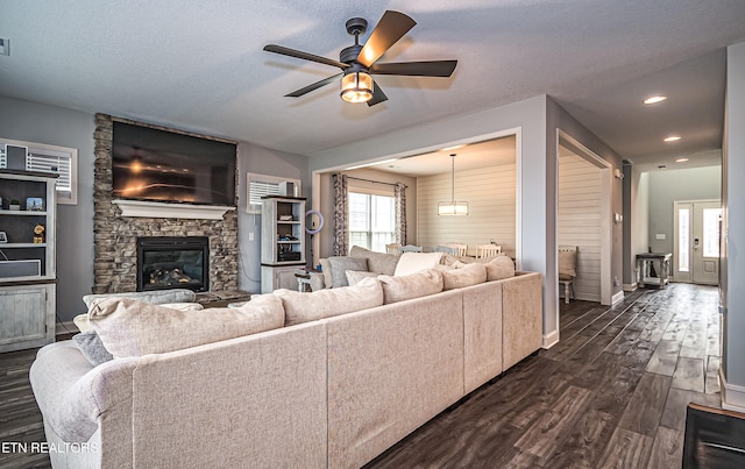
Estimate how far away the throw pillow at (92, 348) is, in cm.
137.3
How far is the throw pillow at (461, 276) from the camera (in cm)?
279.5
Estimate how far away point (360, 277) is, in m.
3.575
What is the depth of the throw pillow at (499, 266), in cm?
327.9
